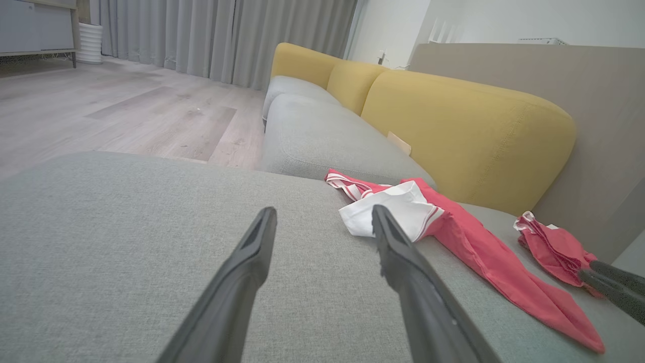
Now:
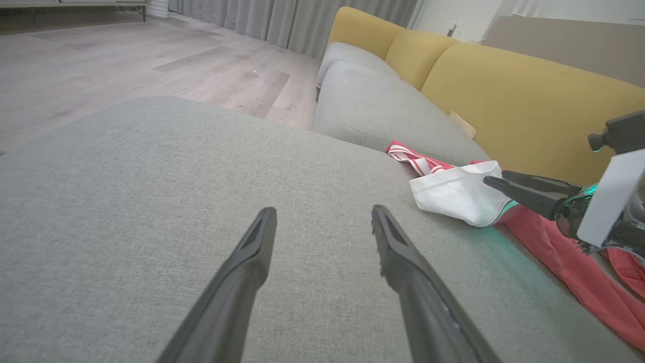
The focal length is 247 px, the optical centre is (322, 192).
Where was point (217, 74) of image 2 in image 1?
[158, 116]
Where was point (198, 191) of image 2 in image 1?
[115, 255]
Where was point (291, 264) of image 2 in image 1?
hidden
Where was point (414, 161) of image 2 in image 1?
[347, 188]
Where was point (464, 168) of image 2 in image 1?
[387, 191]
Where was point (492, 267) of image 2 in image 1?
hidden
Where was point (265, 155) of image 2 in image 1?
[194, 203]
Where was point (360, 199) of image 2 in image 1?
[293, 235]
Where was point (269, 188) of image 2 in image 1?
[195, 239]
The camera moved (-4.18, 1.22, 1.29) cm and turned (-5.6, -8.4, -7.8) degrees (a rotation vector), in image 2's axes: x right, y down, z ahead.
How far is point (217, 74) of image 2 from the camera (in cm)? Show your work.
In image 1: (158, 116)
Lens distortion: small
Corrected for the turn = (158, 116) rotated by (5.6, 8.4, 7.8) degrees = (213, 77)
Disparity in x = 213 - 217 = -4 px, too small to triangulate
Estimated depth ≈ 166.0 cm
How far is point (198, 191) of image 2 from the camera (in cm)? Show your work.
In image 1: (115, 255)
Lens distortion: too large to triangulate
Estimated depth ≈ 23.9 cm
